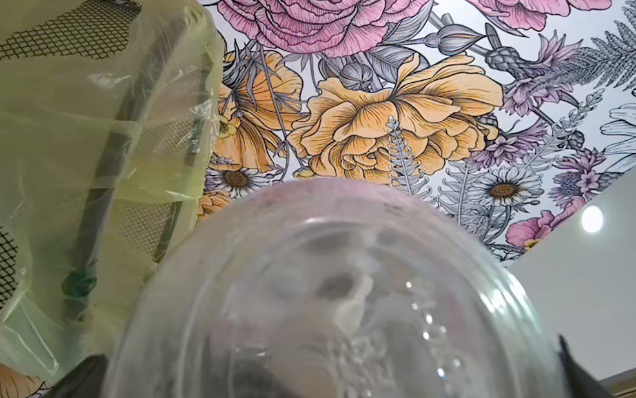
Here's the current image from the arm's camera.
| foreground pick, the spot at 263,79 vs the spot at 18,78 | spot at 18,78 |
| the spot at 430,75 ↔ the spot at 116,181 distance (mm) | 528 |
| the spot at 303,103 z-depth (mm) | 696 |
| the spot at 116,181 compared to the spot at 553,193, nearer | spot at 116,181 |
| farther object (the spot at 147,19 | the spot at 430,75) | spot at 430,75 |
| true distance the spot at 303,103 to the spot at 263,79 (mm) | 75 |
